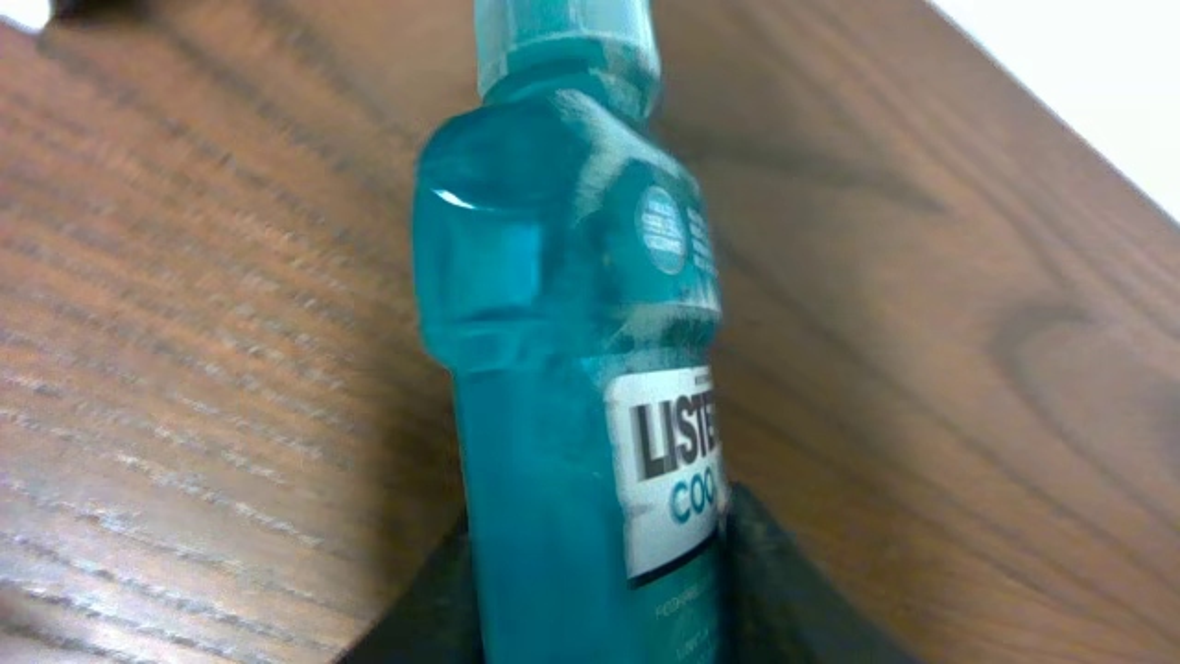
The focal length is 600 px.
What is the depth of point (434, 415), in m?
0.12
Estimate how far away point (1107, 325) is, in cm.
21.1
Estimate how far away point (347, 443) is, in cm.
11.5
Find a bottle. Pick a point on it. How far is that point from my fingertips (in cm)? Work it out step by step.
Where the fingertips would meet: pixel (583, 549), depth ≈ 9.5 cm
Bottle: pixel (566, 273), depth ≈ 6.9 cm
Forward = object depth - fingertip depth = 6.9 - 9.5 = -2.6 cm
Right of the fingertips ≈ -0.2 cm
Down from the fingertips ≈ -4.1 cm
Total distance = √(forward² + right² + down²) = √((-2.6)² + (-0.2)² + (-4.1)²) = 4.9 cm
